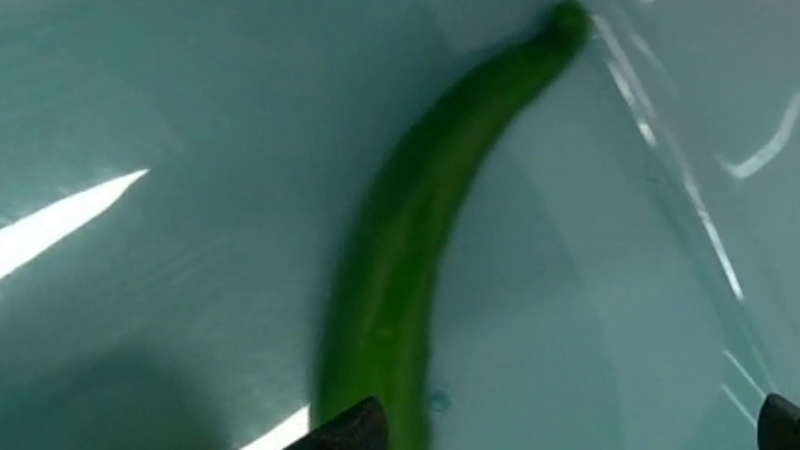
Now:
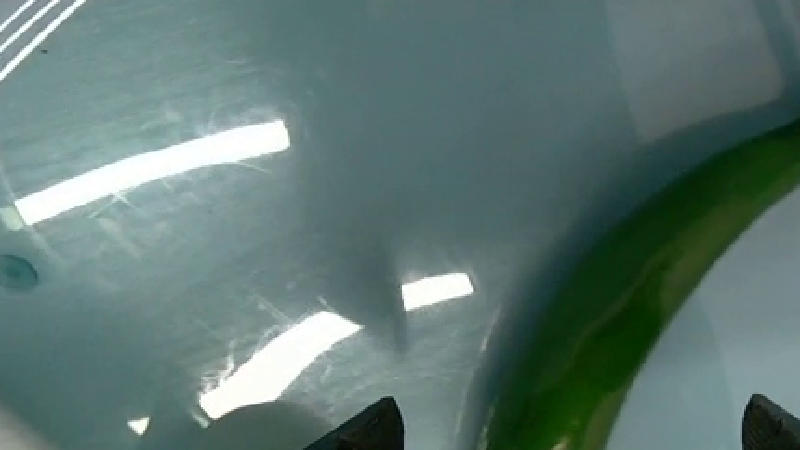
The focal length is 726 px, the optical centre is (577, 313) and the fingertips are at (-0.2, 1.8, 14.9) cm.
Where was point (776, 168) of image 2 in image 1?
[525, 70]
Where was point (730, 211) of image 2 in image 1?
[494, 109]
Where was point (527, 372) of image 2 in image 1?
[346, 310]
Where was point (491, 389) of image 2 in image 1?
[319, 317]
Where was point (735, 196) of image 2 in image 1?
[495, 96]
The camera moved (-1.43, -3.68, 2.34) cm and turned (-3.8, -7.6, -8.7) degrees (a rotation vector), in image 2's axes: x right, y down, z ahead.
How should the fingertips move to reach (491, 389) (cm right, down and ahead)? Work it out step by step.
Match in image 1: (319, 317)
Lens distortion: small
Corrected for the turn = (319, 317) rotated by (3.8, 7.6, 8.7) degrees = (428, 239)
Parallax in y = 239 - 389 = -150 px
Pixels from centre = 239 - 313 = -74 px
Depth = (focal length · move down - pixels from centre · move ahead) / parallax = (726 · (-3.68) - (-74) · 2.34) / (-150) = (-2671.68 - (-173.16)) / (-150) = -2498.52 / (-150) = 16.7 cm
Right of the camera = (x - centre x) · depth / focal length = (491 - 577) · 16.7 / 726 = -2.0 cm
Down from the camera = (y - centre y) · depth / focal length = (389 - 313) · 16.7 / 726 = 1.7 cm
From the fingertips = (right, down, depth) - fingertips = (-2.0, 1.7, 16.7) - (-0.2, 1.8, 14.9) = (-1.8, -0.1, 1.8) cm
Would the fingertips close on that exact spot? maybe
